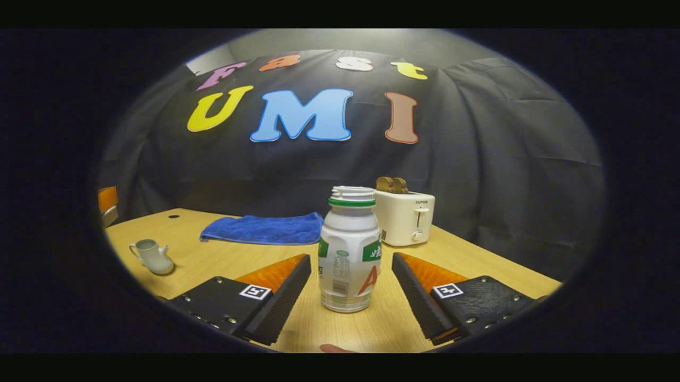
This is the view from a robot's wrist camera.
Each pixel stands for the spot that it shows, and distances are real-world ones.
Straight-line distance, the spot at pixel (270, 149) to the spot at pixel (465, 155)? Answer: 884 millimeters
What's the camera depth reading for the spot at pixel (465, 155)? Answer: 569 millimeters
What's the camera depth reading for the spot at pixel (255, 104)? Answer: 443 millimeters
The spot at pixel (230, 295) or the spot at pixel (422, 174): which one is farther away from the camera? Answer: the spot at pixel (422, 174)
